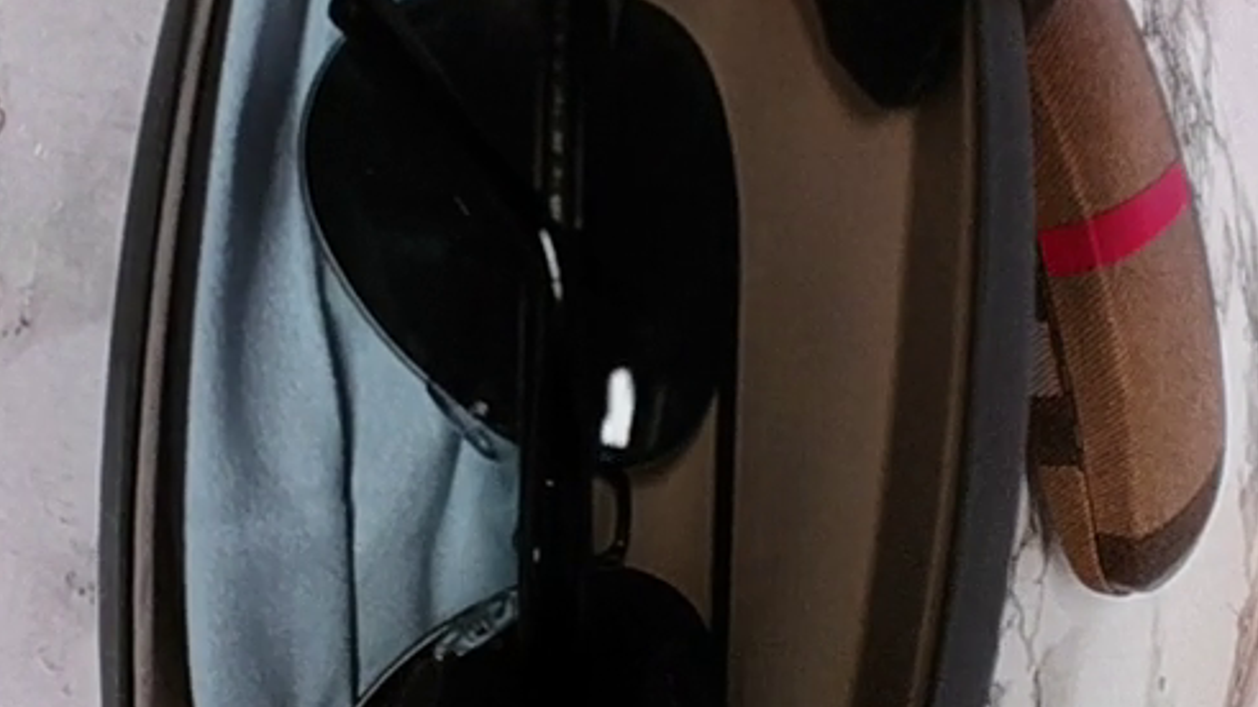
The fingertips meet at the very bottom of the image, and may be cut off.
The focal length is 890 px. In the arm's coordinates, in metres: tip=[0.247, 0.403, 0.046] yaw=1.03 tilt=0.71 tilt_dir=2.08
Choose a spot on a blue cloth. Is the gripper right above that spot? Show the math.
Blue cloth: at (347, 523)
Going straight down, the gripper lands at: (554, 698)
Gap right in the image: about -0.021 m
Gap up in the image: about 0.020 m
Image right, in the arm's axes = (cos(yaw), sin(yaw)) = (cos(1.03), sin(1.03)) = (0.515, 0.857)
Image up, in the arm's axes = (-sin(yaw), cos(yaw)) = (-0.857, 0.515)
Move = gap right * image right + gap up * image up = -0.021 * (0.515, 0.857) + 0.020 * (-0.857, 0.515) = (-0.028, -0.008) m
New position = tip + move = (0.247, 0.403) + (-0.028, -0.008) = (0.219, 0.395) m
Length of the move = sqrt((-0.028)^2 + (-0.008)^2) = 0.029 m
Lined up (within 0.02 m)? 0.029 >= 0.02, so no
